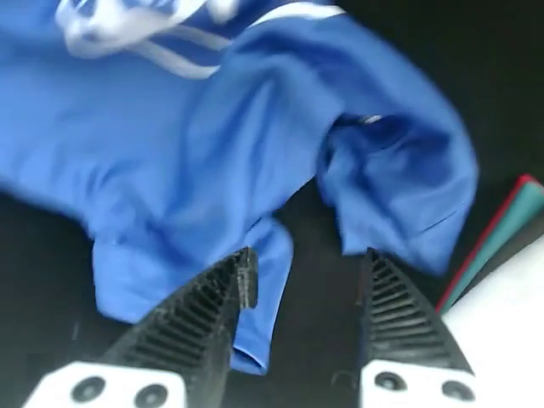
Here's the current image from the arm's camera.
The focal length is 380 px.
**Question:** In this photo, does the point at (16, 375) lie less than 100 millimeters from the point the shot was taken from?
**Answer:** No.

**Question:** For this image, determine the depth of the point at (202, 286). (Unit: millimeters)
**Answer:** Roughly 110 millimeters.

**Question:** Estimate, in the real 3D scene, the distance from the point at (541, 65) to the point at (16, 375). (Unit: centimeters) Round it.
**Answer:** Roughly 40 centimeters.

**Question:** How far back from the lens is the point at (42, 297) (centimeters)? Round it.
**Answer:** Roughly 25 centimeters.

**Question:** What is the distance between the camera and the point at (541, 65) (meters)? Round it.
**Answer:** Roughly 0.25 meters.

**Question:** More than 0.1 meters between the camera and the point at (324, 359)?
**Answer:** Yes.

